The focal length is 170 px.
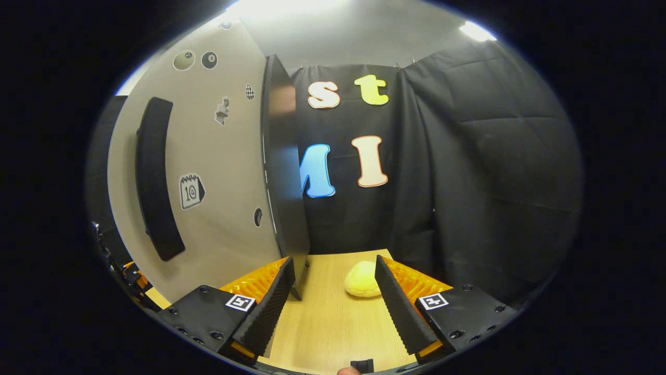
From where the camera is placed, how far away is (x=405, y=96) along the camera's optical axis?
0.742 metres

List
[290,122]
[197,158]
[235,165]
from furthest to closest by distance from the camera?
[290,122]
[235,165]
[197,158]

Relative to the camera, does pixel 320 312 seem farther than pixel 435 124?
No

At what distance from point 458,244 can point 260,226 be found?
799mm

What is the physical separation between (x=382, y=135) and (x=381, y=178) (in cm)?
25.6

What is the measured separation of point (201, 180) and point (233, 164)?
0.085m

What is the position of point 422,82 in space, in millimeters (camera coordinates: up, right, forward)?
(703, 501, 631)

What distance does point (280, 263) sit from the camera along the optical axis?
0.422 feet

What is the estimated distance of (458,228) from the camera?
22.79 inches

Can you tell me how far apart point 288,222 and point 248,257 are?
0.195 m

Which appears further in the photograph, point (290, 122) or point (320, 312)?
point (290, 122)

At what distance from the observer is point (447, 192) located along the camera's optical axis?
637 mm

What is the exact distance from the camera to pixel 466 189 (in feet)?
1.787

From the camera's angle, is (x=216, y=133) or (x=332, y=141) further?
(x=332, y=141)

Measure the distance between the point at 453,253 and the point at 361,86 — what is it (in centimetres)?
113.5

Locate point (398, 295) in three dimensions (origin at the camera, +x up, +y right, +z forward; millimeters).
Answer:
(-73, 40, 77)

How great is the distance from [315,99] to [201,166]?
0.818 meters

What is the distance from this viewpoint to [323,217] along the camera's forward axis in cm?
78.8

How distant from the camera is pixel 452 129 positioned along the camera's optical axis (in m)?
0.563

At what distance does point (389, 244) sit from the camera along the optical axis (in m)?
0.796

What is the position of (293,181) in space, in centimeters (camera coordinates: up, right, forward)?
(3.7, -13.5, 53.5)

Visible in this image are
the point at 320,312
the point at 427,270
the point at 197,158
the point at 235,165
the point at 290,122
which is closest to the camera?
the point at 197,158

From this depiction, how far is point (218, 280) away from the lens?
158 mm
